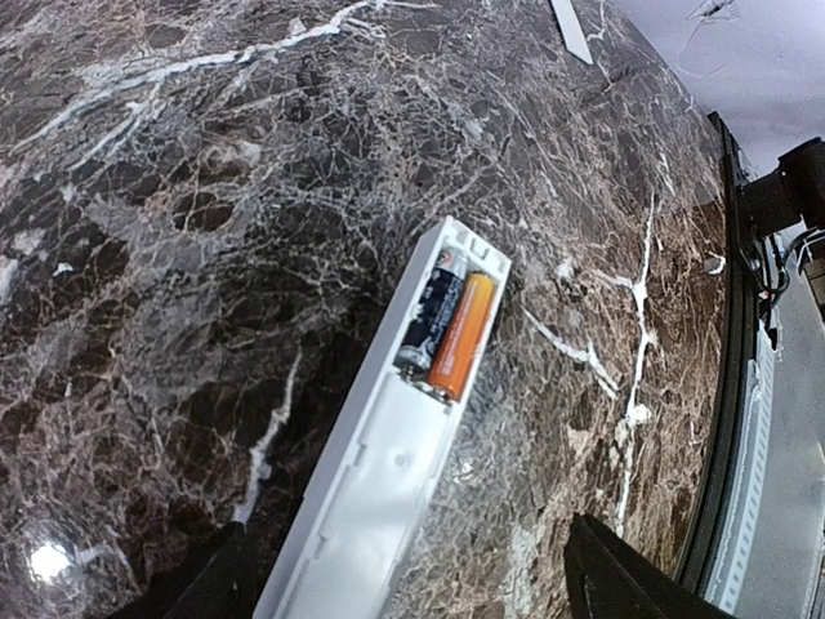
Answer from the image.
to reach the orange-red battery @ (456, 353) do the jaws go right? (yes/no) yes
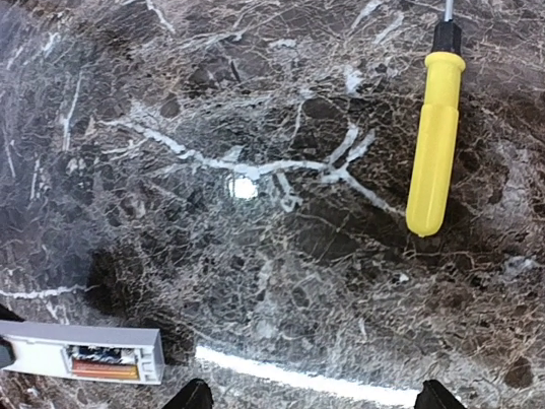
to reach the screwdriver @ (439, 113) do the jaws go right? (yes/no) yes
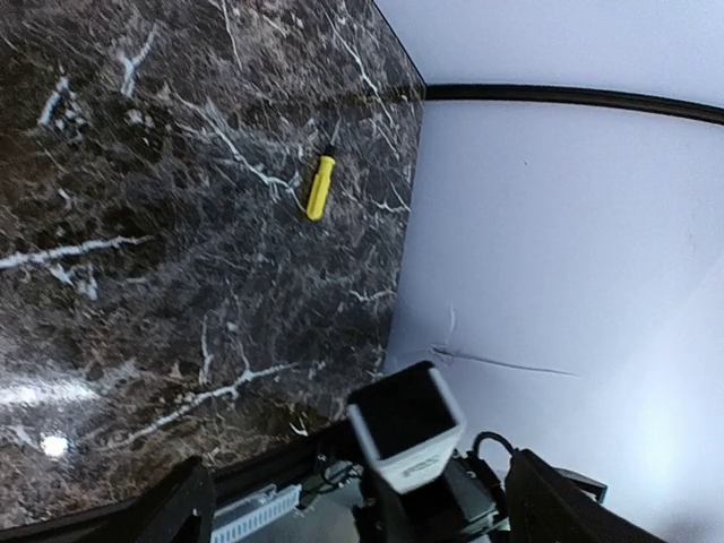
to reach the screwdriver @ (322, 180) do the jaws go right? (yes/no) no
